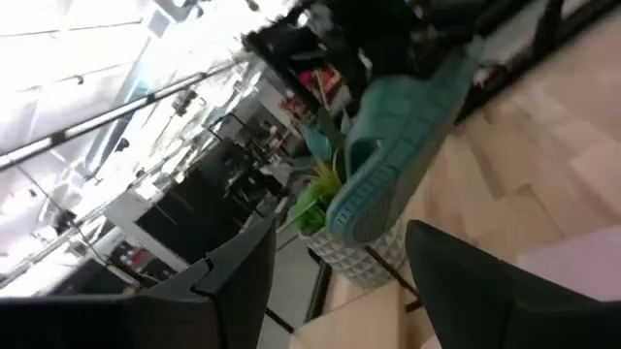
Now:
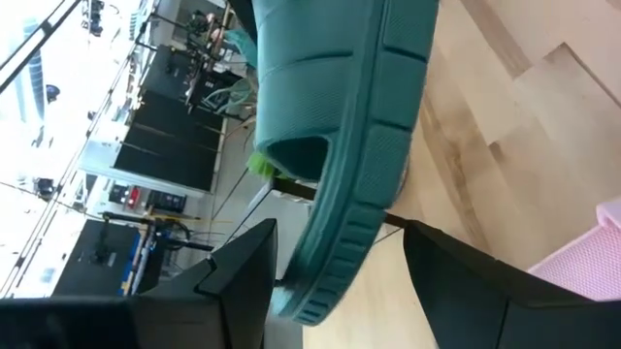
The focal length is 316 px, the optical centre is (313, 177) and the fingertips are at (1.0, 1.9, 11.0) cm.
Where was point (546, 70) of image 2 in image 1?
[515, 198]
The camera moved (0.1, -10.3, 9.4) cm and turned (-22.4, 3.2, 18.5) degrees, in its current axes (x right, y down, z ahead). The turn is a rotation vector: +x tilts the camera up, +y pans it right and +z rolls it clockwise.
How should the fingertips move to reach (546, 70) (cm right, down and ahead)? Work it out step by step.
In image 1: (515, 198)
Lens distortion: small
Corrected for the turn = (515, 198) rotated by (22.4, -3.2, -18.5) degrees = (484, 6)
Disparity in y = 6 − 70 = -64 px
Pixels from centre = 6 − 177 = -171 px
Depth = (focal length × move down − pixels from centre × move ahead) / disparity = (316 × (-10.3) − (-171) × 9.4) / (-64) = (-3254.8 − (-1607.4)) / (-64) = -1647.4 / (-64) = 25.7 cm
Right of the camera ≈ 19.3 cm
Down from the camera ≈ -8.8 cm
Offset = (right, down, depth) − fingertips = (19.3, -8.8, 25.7) − (1.0, 1.9, 11.0) = (18.3, -10.7, 14.7) cm
Between the fingers? no
